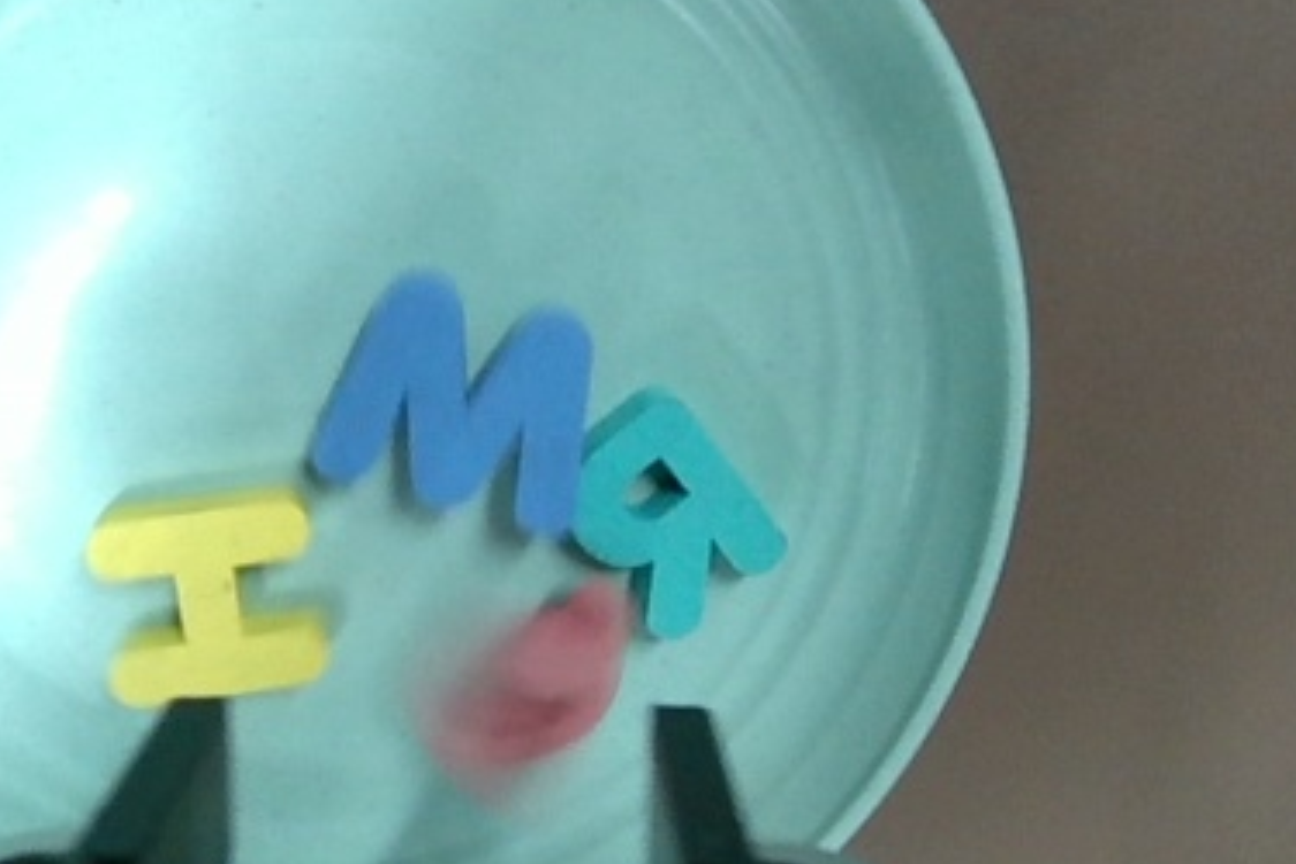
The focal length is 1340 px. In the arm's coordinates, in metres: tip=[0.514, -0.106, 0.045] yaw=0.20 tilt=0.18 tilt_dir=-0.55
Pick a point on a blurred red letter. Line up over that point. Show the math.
Blurred red letter: pixel (537, 686)
Going straight down, the gripper lands at: (416, 647)
Gap right in the image ≈ 0.018 m
Gap up in the image ≈ -0.006 m
Image right, in the arm's axes = (cos(yaw), sin(yaw)) = (cos(0.20), sin(0.20)) = (0.980, 0.199)
Image up, in the arm's axes = (-sin(yaw), cos(yaw)) = (-0.199, 0.980)
Move = gap right × image right + gap up × image up = 0.018 × (0.980, 0.199) + (-0.006) × (-0.199, 0.980) = (0.019, -0.002) m
New position = tip + move = (0.514, -0.106) + (0.019, -0.002) = (0.533, -0.108) m
Length of the move = √(0.019² + (-0.002)²) = 0.019 m
Lined up before the move (within 0.02 m)? 0.019 < 0.02, so yes
